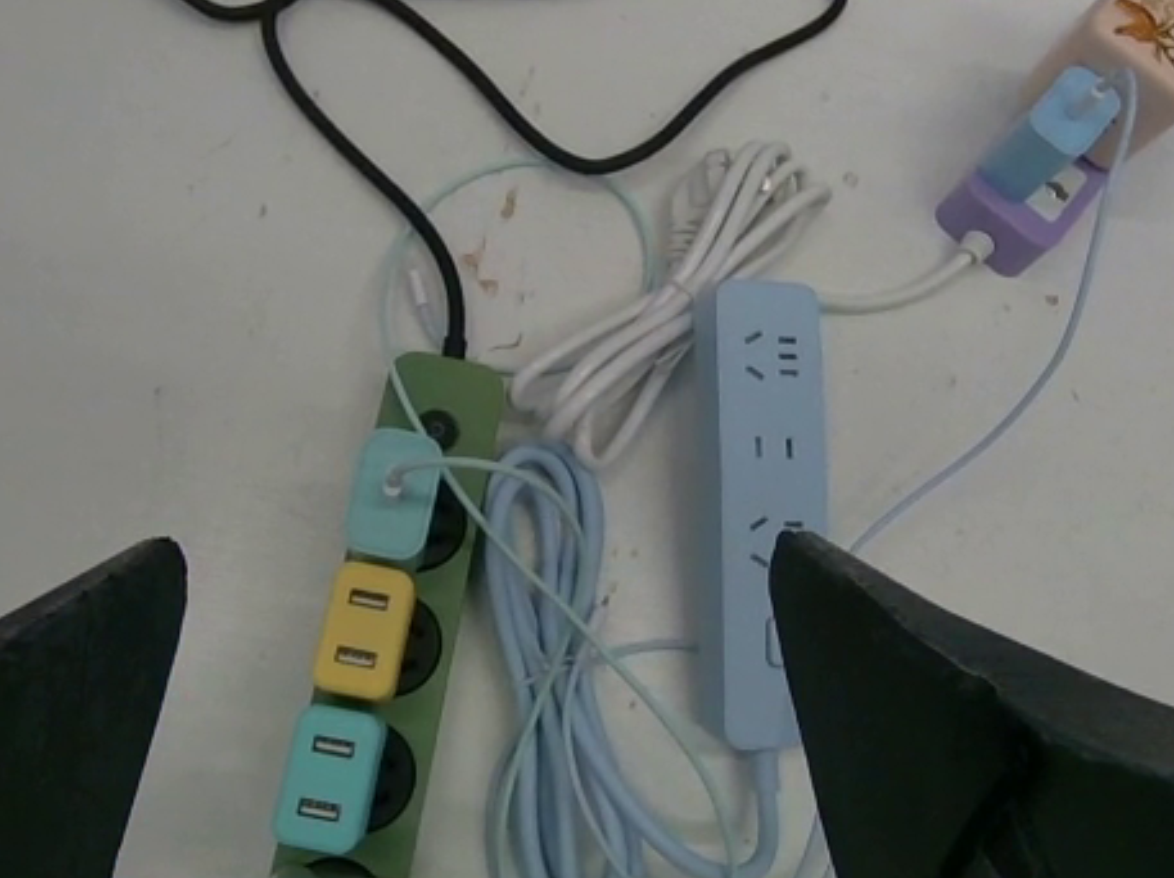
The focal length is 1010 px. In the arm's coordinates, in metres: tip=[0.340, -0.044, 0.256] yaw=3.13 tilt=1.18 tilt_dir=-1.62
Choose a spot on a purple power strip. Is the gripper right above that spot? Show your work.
Purple power strip: at (1023, 229)
Going straight down, the gripper lands at: (452, 659)
Offset right in the image ≈ 0.245 m
Offset up in the image ≈ 0.183 m
Image right, in the arm's axes = (cos(yaw), sin(yaw)) = (cos(3.13), sin(3.13)) = (-1.000, 0.012)
Image up, in the arm's axes = (-sin(yaw), cos(yaw)) = (-0.012, -1.000)
Move = offset right · image right + offset up · image up = 0.245 · (-1.000, 0.012) + 0.183 · (-0.012, -1.000) = (-0.247, -0.180) m
Target = tip + move = (0.340, -0.044) + (-0.247, -0.180) = (0.093, -0.224) m
Length of the move = √((-0.247)² + (-0.180)²) = 0.306 m
Lined up (within 0.02 m)? 0.306 ≥ 0.02, so no
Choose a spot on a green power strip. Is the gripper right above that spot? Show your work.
Green power strip: at (453, 391)
Going straight down, the gripper lands at: (452, 659)
Offset right in the image ≈ -0.002 m
Offset up in the image ≈ 0.100 m
Image right, in the arm's axes = (cos(yaw), sin(yaw)) = (cos(3.13), sin(3.13)) = (-1.000, 0.012)
Image up, in the arm's axes = (-sin(yaw), cos(yaw)) = (-0.012, -1.000)
Move = offset right · image right + offset up · image up = -0.002 · (-1.000, 0.012) + 0.100 · (-0.012, -1.000) = (0.001, -0.100) m
Target = tip + move = (0.340, -0.044) + (0.001, -0.100) = (0.341, -0.144) m
Length of the move = √(0.001² + (-0.100)²) = 0.100 m
Lined up (within 0.02 m)? 0.100 ≥ 0.02, so no
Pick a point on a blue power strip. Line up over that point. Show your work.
Blue power strip: at (756, 327)
Going straight down, the gripper lands at: (452, 659)
Offset right in the image ≈ 0.113 m
Offset up in the image ≈ 0.121 m
Image right, in the arm's axes = (cos(yaw), sin(yaw)) = (cos(3.13), sin(3.13)) = (-1.000, 0.012)
Image up, in the arm's axes = (-sin(yaw), cos(yaw)) = (-0.012, -1.000)
Move = offset right · image right + offset up · image up = 0.113 · (-1.000, 0.012) + 0.121 · (-0.012, -1.000) = (-0.114, -0.120) m
Target = tip + move = (0.340, -0.044) + (-0.114, -0.120) = (0.226, -0.164) m
Length of the move = √((-0.114)² + (-0.120)²) = 0.166 m
Lined up already (within 0.02 m)? 0.166 ≥ 0.02, so no
